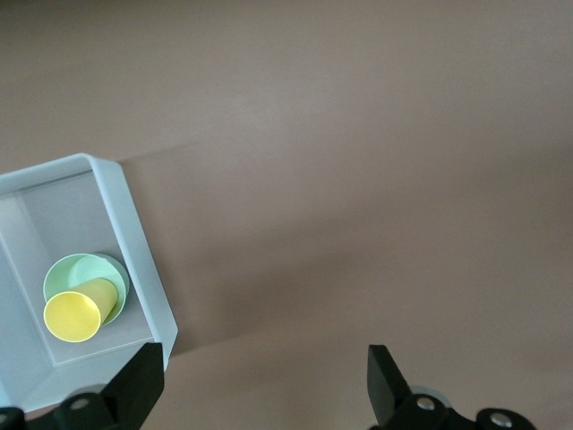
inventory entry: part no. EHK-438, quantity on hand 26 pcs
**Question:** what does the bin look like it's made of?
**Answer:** plastic, by the look of it

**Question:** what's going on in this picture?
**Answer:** a view down from a gripper shows a pale bluish bin on a plain brownish surface, with a yellow cup and a light green bowl-like container inside it.

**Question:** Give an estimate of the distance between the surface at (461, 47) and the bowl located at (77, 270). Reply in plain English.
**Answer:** The actual distance between the surface at (461, 47) and the bowl located at (77, 270) is close to 718 millimeters.

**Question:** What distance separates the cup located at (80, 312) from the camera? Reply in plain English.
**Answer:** In this image, the depth of the cup located at (80, 312) is roughly 490 millimeters.

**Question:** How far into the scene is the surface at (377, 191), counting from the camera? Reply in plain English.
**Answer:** The depth of the surface at (377, 191) is 574 millimeters.

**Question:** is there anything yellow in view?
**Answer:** yes, there's a yellow cup.

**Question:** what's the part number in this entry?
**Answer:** EHK-438

